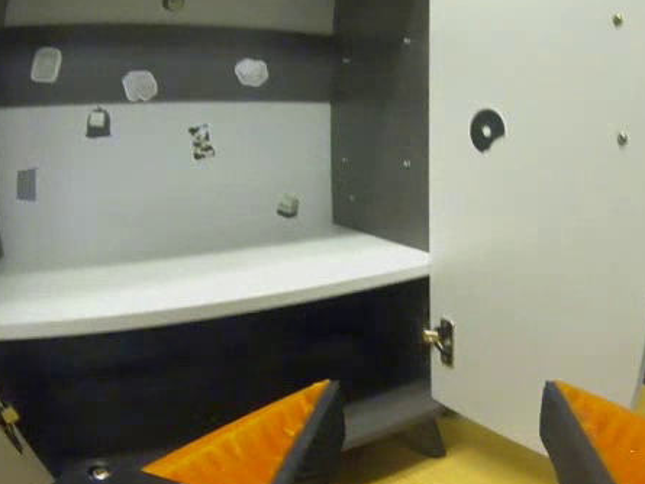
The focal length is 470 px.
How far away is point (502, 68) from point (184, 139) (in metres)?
0.422

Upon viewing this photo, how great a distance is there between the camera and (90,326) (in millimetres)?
343

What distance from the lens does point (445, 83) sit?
1.316ft

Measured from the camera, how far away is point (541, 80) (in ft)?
0.982

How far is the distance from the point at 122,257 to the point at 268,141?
273mm

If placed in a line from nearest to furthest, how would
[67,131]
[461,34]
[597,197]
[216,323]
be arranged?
1. [597,197]
2. [461,34]
3. [67,131]
4. [216,323]

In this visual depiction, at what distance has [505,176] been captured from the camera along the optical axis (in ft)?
1.152

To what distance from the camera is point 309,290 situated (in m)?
0.399

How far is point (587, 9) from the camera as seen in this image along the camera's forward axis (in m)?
0.246

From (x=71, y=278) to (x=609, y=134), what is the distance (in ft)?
1.689

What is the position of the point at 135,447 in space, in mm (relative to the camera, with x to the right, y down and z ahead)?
(-215, 249, 428)

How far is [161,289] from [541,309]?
1.100ft

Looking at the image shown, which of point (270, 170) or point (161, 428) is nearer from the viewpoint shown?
point (161, 428)

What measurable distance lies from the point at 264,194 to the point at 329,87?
20.1 centimetres

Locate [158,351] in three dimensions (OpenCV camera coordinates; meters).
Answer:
(-0.232, 0.172, 0.599)

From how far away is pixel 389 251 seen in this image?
1.667ft

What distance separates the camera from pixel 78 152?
1.752 ft

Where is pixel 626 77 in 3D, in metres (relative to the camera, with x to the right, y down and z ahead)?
(0.193, -0.120, 0.233)

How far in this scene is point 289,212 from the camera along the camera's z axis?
0.678 metres

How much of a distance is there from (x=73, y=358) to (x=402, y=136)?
53.5 cm

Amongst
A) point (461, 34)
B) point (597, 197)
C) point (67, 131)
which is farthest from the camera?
point (67, 131)
